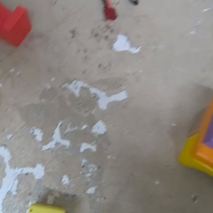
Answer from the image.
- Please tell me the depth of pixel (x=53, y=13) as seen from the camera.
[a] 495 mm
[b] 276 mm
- b
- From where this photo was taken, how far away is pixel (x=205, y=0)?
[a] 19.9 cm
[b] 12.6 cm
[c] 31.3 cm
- c
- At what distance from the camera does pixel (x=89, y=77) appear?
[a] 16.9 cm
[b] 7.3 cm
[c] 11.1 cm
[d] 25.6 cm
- d
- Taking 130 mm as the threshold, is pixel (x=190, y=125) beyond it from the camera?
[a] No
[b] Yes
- b
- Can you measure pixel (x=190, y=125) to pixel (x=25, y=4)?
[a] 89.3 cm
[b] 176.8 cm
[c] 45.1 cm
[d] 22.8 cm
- d
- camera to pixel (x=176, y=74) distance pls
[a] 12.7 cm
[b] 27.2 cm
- b
